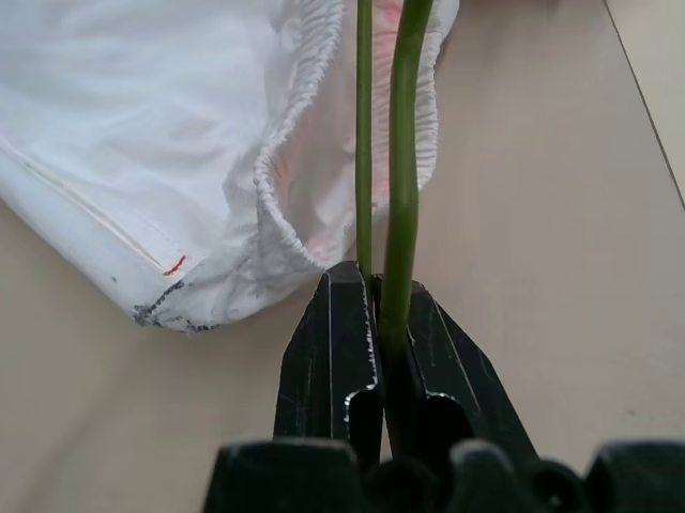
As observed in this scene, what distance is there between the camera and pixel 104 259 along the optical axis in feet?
0.438

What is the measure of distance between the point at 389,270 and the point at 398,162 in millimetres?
16

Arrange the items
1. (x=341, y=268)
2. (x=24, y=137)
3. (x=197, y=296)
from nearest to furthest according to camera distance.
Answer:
(x=341, y=268) < (x=197, y=296) < (x=24, y=137)

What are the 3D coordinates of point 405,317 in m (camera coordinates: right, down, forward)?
(0.011, 0.010, 0.067)

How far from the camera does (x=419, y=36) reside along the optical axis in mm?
63

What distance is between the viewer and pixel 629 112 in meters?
0.221

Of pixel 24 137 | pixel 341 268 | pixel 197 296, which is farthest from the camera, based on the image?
pixel 24 137

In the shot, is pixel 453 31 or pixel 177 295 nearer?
pixel 177 295

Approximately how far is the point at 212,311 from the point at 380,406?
0.229 ft

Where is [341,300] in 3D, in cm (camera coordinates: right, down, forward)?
(0.1, 0.8, 7.3)

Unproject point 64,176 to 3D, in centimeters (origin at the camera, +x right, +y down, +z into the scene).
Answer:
(-10.5, -3.0, 16.2)

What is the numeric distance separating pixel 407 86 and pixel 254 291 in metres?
0.072

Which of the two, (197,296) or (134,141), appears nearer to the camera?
(197,296)

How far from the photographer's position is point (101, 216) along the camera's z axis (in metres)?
0.140

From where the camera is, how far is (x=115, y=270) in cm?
13.0

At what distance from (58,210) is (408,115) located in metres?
0.137

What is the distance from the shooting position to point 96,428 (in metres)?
0.137

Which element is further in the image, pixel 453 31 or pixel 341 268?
pixel 453 31

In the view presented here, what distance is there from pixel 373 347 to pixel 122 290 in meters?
0.095

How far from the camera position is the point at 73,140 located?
17.3cm

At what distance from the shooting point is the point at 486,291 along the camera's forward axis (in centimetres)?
17.3

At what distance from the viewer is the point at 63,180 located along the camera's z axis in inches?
6.32

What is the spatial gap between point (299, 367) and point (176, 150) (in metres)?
0.147
